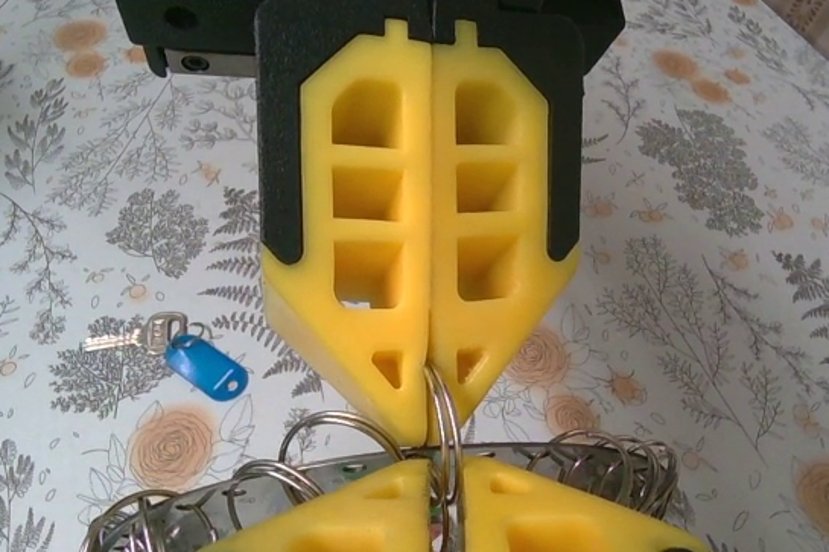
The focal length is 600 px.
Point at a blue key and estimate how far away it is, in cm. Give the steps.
Pixel: (195, 358)
Edges: (193, 385), (218, 351)
Size in pixels = sqrt((218 - 193)^2 + (385 - 351)^2) = 42 px
Actual size: about 2.1 cm
Depth = focal length * actual size / size in pixels = 600 * 2.1 / 42 = 30.0 cm
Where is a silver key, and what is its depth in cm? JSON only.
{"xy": [161, 327], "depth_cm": 32.6}
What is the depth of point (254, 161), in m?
0.405
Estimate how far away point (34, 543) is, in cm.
26.0
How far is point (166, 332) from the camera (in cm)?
32.5
